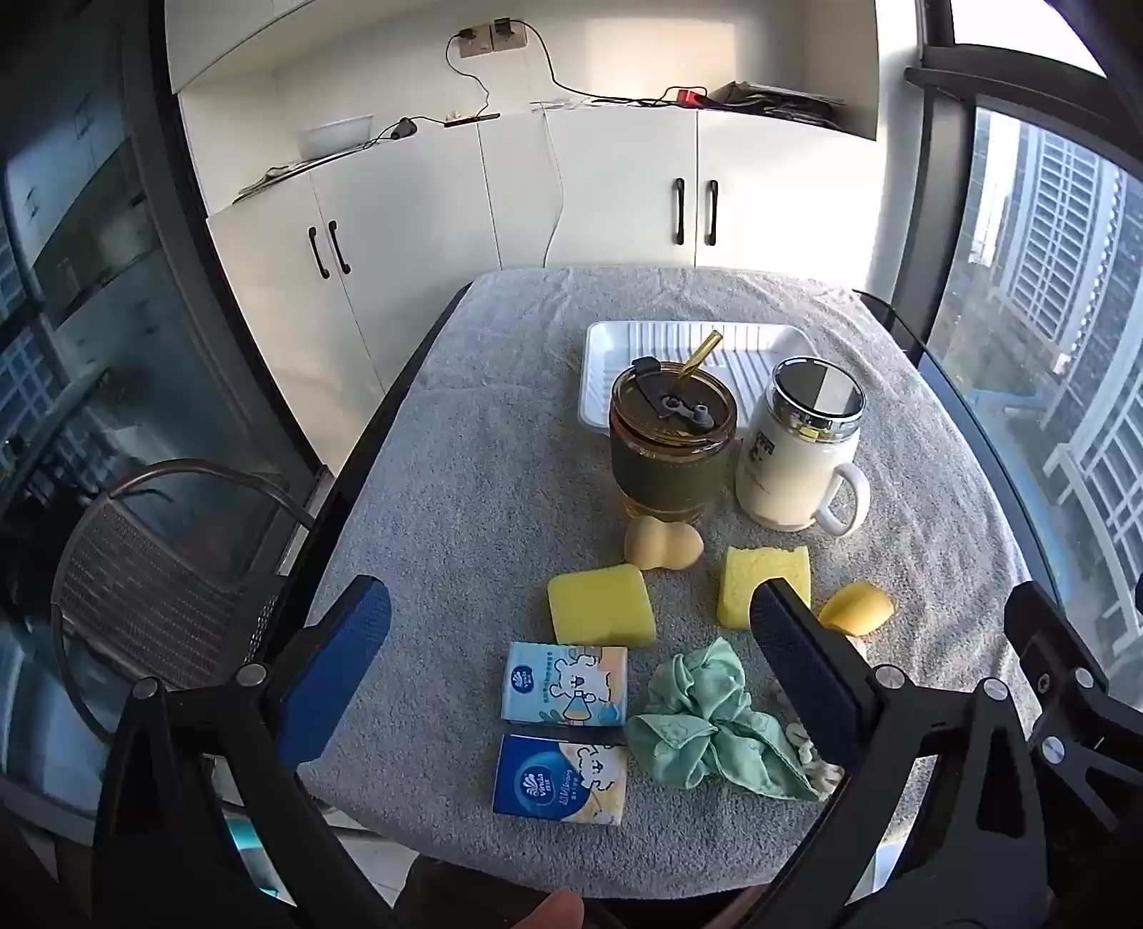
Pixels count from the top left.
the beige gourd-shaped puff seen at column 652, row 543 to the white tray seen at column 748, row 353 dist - 12.6 inches
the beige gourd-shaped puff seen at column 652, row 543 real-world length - 2.3 inches
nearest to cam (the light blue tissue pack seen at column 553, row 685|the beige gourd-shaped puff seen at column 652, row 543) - the light blue tissue pack
